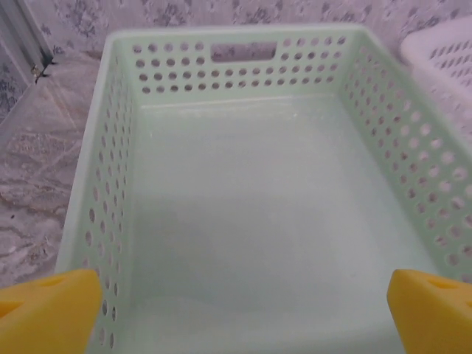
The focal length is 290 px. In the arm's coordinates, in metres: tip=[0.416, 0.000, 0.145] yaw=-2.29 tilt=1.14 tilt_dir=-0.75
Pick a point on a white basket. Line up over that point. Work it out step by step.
White basket: at (436, 51)
Going straight down, the gripper lands at: (234, 349)
Offset right in the picture ≈ 0.175 m
Offset up in the picture ≈ 0.216 m
Picture right, in the arm's axes = (cos(yaw), sin(yaw)) = (cos(-2.29), sin(-2.29)) = (-0.659, -0.752)
Picture up, in the arm's axes = (-sin(yaw), cos(yaw)) = (0.752, -0.659)
Move = offset right × picture right + offset up × picture up = 0.175 × (-0.659, -0.752) + 0.216 × (0.752, -0.659) = (0.047, -0.274) m
Goal = tip + move = (0.416, 0.000) + (0.047, -0.274) = (0.463, -0.274) m
Distance to move = √(0.047² + (-0.274)²) = 0.278 m
Lined up to begin with (within 0.02 m)? 0.278 ≥ 0.02, so no
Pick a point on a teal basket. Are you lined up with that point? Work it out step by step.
Teal basket: at (256, 188)
Going straight down, the gripper lands at: (234, 349)
Offset right in the picture ≈ 0.018 m
Offset up in the picture ≈ 0.127 m
Picture right, in the arm's axes = (cos(yaw), sin(yaw)) = (cos(-2.29), sin(-2.29)) = (-0.659, -0.752)
Picture up, in the arm's axes = (-sin(yaw), cos(yaw)) = (0.752, -0.659)
Move = offset right × picture right + offset up × picture up = 0.018 × (-0.659, -0.752) + 0.127 × (0.752, -0.659) = (0.084, -0.097) m
Goal = tip + move = (0.416, 0.000) + (0.084, -0.097) = (0.500, -0.097) m
Distance to move = √(0.084² + (-0.097)²) = 0.128 m
Lined up (within 0.02 m)? 0.128 ≥ 0.02, so no
